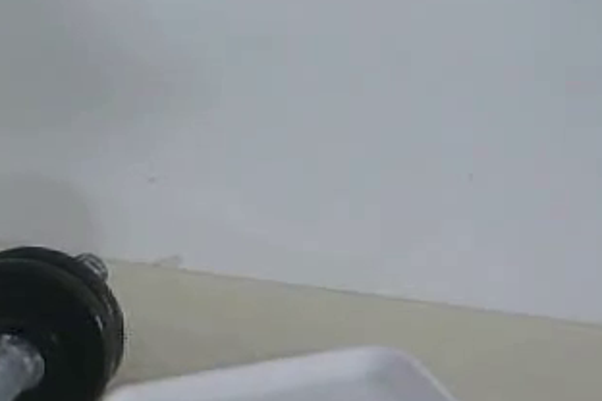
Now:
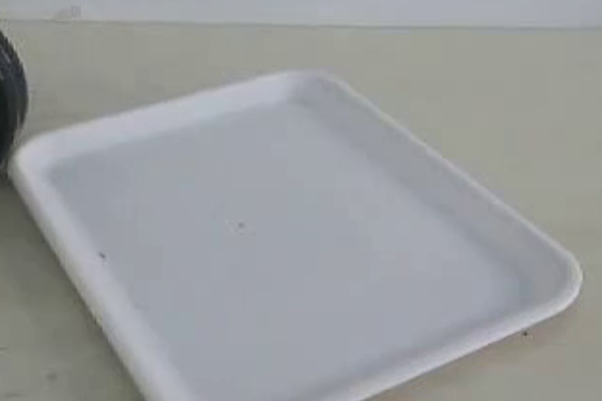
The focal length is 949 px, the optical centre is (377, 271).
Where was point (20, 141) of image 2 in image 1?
[108, 390]
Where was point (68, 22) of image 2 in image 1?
[168, 269]
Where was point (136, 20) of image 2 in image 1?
[231, 274]
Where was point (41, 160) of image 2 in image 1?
out of view
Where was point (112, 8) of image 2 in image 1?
[211, 261]
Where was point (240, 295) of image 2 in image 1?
out of view
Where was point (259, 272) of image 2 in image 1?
out of view
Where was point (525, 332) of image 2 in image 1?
out of view
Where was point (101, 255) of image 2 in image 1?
out of view
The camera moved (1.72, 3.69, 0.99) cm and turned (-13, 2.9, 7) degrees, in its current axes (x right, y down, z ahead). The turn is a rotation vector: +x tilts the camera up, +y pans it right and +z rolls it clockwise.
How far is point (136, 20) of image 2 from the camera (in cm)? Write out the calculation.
Match in image 1: (231, 274)
Lens distortion: small
Corrected for the turn = (231, 274) rotated by (13, -2.9, -7) degrees = (165, 76)
Parallax in y = 76 - 20 = 56 px
Pixels from centre = 76 - 271 = -195 px
Depth = (focal length · move down - pixels from centre · move ahead) / parallax = (949 · 3.69 - (-195) · 0.99) / 56 = (3501.81 - (-193.05)) / 56 = 3694.86 / 56 = 66.0 cm
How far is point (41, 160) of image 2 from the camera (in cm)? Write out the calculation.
Match in image 1: out of view, so can't triangulate
Depth ≈ 50.4 cm
